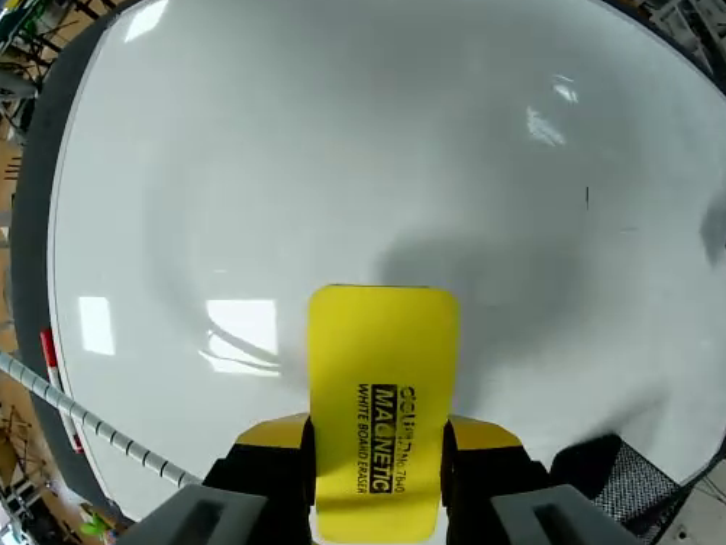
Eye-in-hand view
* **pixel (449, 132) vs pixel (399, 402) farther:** pixel (449, 132)
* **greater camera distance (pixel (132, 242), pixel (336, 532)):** pixel (132, 242)
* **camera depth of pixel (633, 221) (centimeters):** 15.4
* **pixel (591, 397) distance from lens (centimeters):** 16.1
